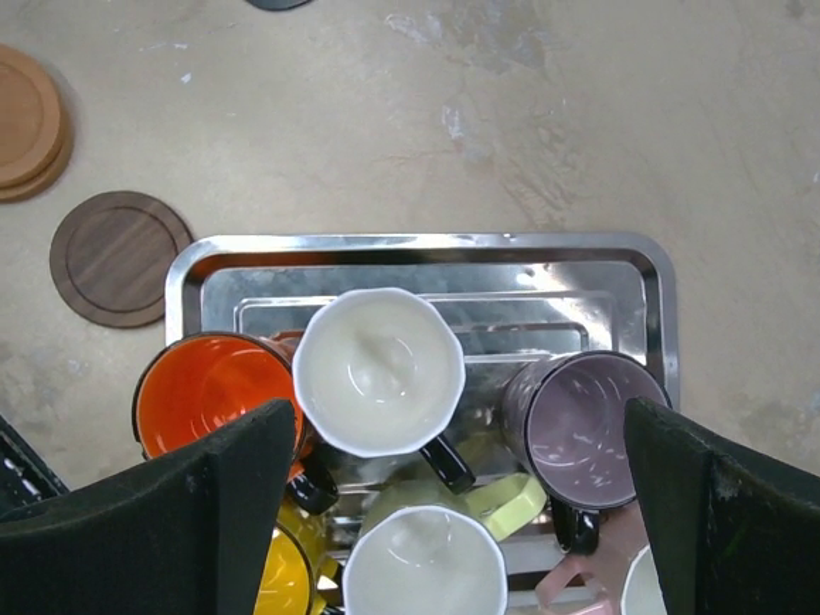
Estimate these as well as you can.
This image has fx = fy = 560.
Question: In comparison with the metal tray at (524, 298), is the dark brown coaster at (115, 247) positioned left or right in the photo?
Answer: left

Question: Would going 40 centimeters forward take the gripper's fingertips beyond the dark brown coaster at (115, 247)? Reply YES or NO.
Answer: YES

